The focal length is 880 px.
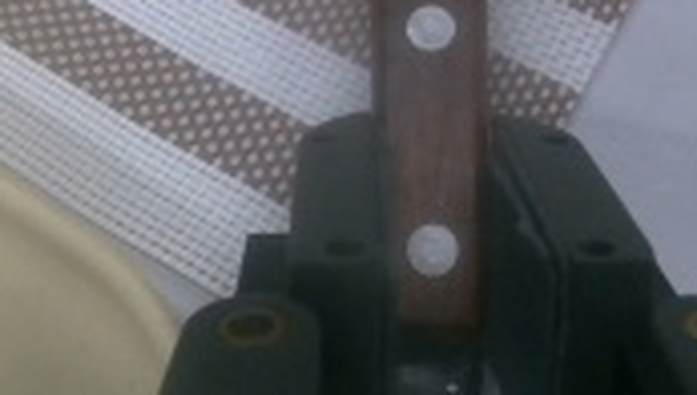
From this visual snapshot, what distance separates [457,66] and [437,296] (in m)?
0.023

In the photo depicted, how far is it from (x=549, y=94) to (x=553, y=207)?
45 mm

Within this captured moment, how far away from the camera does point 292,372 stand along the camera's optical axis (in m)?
0.063

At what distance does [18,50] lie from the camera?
0.125 m

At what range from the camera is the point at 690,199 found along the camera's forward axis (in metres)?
0.114

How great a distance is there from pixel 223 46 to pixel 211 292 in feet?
0.114

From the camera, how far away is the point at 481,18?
8.7cm

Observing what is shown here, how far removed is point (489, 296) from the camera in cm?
8.6

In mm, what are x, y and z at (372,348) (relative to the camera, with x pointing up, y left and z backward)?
(-12, -2, -74)

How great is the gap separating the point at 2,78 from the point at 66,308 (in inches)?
1.45

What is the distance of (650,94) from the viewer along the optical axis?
0.388ft

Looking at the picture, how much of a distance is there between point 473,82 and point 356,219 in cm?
2.0

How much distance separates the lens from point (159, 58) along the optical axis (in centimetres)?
12.4

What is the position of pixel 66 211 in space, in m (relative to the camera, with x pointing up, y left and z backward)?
(-0.002, 0.038, -0.119)

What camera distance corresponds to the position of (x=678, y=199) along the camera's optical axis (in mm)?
115

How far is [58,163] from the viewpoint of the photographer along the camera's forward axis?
0.395ft

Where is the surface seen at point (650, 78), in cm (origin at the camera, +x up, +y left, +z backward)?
(1.6, -4.1, -11.9)
